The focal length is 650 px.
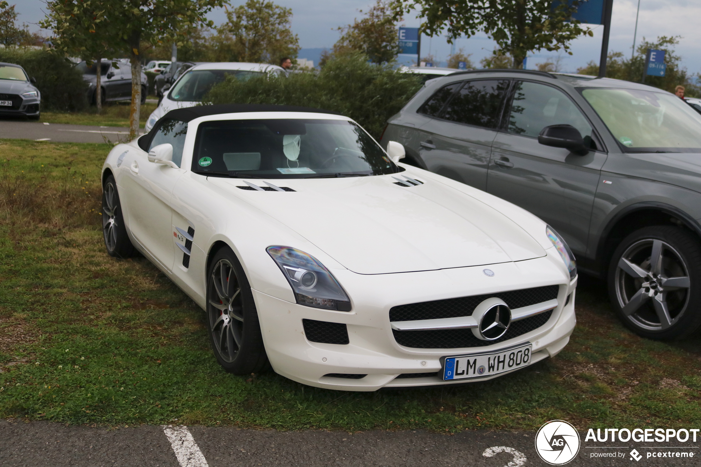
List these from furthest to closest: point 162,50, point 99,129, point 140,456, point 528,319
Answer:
1. point 162,50
2. point 99,129
3. point 528,319
4. point 140,456

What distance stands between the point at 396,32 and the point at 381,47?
209 centimetres

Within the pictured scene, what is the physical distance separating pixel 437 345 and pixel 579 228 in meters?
2.21

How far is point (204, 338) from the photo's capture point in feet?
13.6

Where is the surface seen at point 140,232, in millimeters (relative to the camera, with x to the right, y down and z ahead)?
(-1631, -6, 5074)

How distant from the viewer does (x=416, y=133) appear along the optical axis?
6441mm

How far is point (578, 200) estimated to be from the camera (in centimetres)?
487

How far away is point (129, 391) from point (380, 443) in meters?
1.32

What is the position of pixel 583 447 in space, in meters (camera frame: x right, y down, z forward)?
(1.11, 1.02, 3.11)

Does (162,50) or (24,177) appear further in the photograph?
(162,50)

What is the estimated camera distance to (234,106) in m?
5.11

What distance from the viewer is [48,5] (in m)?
9.57

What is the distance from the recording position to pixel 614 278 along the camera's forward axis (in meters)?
4.62

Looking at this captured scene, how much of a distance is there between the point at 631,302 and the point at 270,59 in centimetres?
3882

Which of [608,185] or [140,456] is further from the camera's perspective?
[608,185]

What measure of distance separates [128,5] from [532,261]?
7596 millimetres

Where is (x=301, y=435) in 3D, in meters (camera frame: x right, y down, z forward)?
(-0.23, 0.95, 3.06)

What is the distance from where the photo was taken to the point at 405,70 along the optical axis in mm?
10328

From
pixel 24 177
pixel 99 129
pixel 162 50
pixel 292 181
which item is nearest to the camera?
pixel 292 181

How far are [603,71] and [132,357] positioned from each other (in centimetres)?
889

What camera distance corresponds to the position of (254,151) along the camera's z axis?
178 inches

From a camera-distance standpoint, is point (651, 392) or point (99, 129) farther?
point (99, 129)

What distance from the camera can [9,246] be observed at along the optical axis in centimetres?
590
